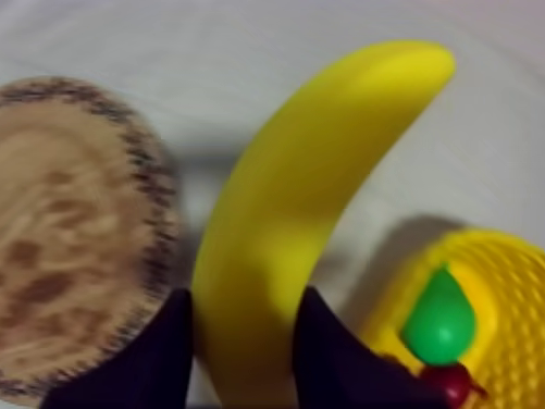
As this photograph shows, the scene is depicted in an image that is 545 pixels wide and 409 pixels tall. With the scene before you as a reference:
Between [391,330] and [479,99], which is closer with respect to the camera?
[391,330]

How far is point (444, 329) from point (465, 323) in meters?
0.019

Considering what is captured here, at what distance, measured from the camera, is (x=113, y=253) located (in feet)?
1.095

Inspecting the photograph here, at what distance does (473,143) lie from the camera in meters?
0.372

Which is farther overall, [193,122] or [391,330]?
[193,122]

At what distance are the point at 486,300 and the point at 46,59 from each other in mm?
481

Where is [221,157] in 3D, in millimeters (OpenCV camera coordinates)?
(-43, -40, 353)

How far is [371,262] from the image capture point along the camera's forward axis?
35.3 centimetres

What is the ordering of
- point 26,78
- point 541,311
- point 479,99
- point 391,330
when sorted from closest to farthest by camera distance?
point 391,330
point 541,311
point 26,78
point 479,99

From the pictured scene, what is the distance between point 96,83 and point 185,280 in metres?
0.197

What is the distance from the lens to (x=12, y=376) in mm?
310

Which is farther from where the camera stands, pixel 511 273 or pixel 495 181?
pixel 495 181

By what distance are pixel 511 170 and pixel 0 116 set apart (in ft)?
1.651

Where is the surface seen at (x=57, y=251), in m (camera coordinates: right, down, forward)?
(-0.188, 0.041, 0.333)

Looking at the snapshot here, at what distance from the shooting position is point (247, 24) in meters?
0.370

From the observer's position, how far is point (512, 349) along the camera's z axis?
32.3 centimetres

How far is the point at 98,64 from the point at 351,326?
32.8 centimetres

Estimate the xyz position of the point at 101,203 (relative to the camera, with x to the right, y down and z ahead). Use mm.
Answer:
(-145, -1, 339)

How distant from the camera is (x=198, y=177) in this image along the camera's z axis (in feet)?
1.150

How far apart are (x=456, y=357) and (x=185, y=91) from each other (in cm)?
31.9

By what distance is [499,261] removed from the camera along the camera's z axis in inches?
12.12

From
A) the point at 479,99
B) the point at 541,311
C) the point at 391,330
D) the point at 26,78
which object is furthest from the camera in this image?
the point at 479,99

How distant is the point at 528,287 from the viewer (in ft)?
1.001
